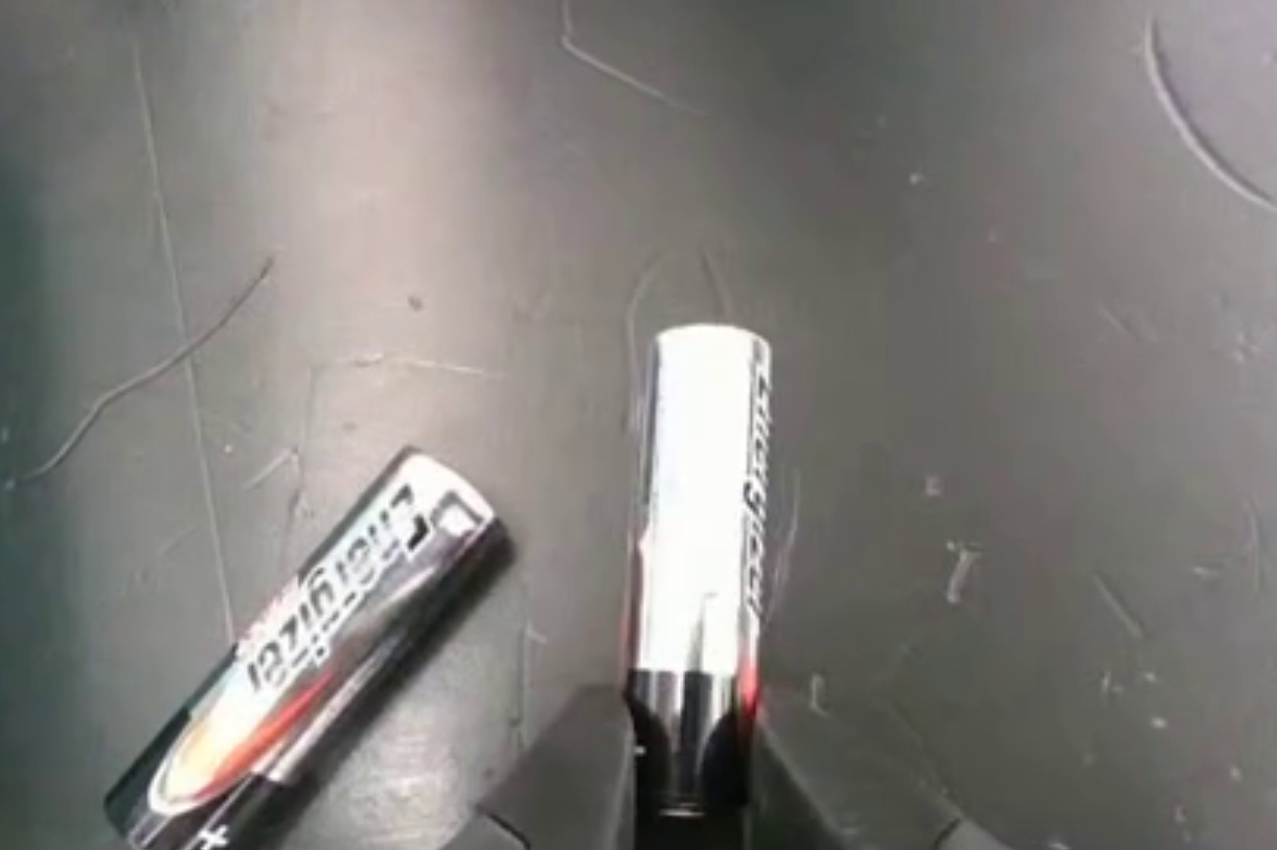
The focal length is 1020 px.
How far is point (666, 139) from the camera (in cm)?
11.5
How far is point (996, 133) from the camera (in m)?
0.115
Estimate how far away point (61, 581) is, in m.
0.109
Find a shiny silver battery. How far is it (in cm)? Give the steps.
Location: (707, 556)
Edges: (685, 817), (713, 325)
Size in the image = √((713 - 685)² + (817 - 325)²) = 493 px
Actual size ≈ 5.1 cm
Depth = focal length · actual size / size in the image = 1020 · 5.1 / 493 = 10.6 cm
